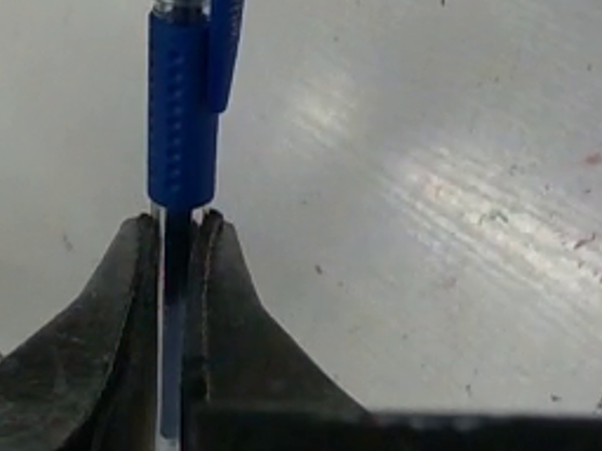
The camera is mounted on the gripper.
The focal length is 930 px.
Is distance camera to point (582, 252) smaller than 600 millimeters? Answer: yes
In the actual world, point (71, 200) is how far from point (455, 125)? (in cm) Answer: 21.0 centimeters
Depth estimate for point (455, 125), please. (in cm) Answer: 33.9 centimeters
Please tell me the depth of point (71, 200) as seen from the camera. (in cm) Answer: 45.9 centimeters
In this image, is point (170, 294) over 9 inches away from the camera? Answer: no
